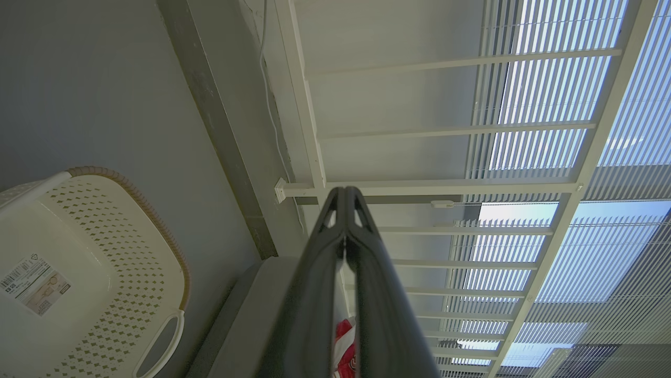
Prompt: Depth ordering question: the clothing at (344,347) in front of the basket at (79,273) relative to the camera? Return a boolean.
Response: false

Prompt: What's the spatial distance between the basket at (79,273) and the clothing at (344,347) (meters)? A rough figure will do.
Response: about 0.53 meters

Prompt: From this vantage point, how far off is the surface at (218,156) (meters)? A rough figure will do.
Response: about 0.74 meters

Prompt: how far away is the surface at (233,365) from the camera in this shot
In meters, please. A rough figure will do.
Response: about 0.53 meters

Prompt: Could you tell me how far apart the surface at (596,293) and the surface at (218,156) really are (meters)? A rough figure will do.
Response: about 1.89 meters

Prompt: Is the surface at (538,337) nearer to the point the photo was taken from than the surface at (215,66)? Return a boolean.
Response: false

